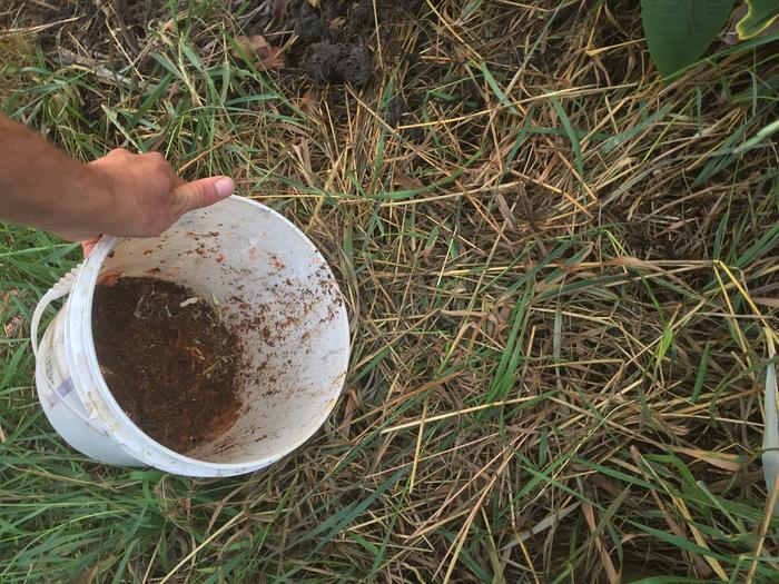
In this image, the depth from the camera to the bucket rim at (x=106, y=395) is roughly 75.5 cm.
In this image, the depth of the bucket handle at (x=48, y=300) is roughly 85.7 cm.
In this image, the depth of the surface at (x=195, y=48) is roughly 101.8 cm.
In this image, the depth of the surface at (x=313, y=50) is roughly 99.5 cm.
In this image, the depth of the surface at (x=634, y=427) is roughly 89.3 cm.
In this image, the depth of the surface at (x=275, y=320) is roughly 98.8 cm.
